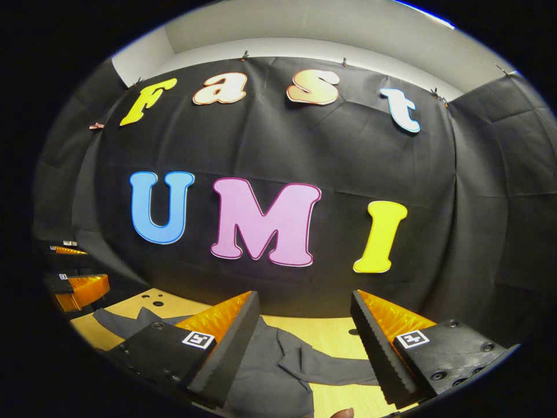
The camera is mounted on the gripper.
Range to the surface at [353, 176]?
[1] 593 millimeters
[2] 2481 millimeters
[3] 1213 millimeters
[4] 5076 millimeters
1

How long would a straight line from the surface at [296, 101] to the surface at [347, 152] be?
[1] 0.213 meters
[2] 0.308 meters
2

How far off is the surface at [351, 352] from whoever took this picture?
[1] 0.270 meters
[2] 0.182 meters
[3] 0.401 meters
3

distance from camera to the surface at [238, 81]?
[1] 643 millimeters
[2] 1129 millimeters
1

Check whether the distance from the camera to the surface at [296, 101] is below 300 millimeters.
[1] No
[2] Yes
1

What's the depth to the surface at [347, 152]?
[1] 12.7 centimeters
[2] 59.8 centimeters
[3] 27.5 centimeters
2

